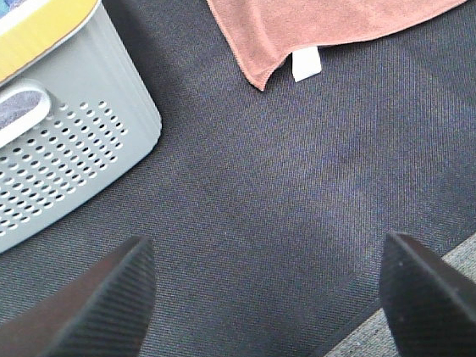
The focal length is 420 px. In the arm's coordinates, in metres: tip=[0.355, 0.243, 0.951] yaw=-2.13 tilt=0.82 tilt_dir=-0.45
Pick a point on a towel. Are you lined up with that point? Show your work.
Towel: at (335, 8)
Where the gripper would land if lowered straight down: (290, 322)
Offset right in the image: about 0.055 m
Offset up in the image: about 0.318 m
Image right, in the arm's axes = (cos(yaw), sin(yaw)) = (cos(-2.13), sin(-2.13)) = (-0.531, -0.848)
Image up, in the arm's axes = (-sin(yaw), cos(yaw)) = (0.848, -0.531)
Move = offset right * image right + offset up * image up = 0.055 * (-0.531, -0.848) + 0.318 * (0.848, -0.531) = (0.240, -0.215) m
Target = tip + move = (0.355, 0.243) + (0.240, -0.215) = (0.595, 0.028) m
Distance to move = sqrt(0.240^2 + (-0.215)^2) = 0.322 m
Lined up (within 0.02 m)? 0.322 >= 0.02, so no
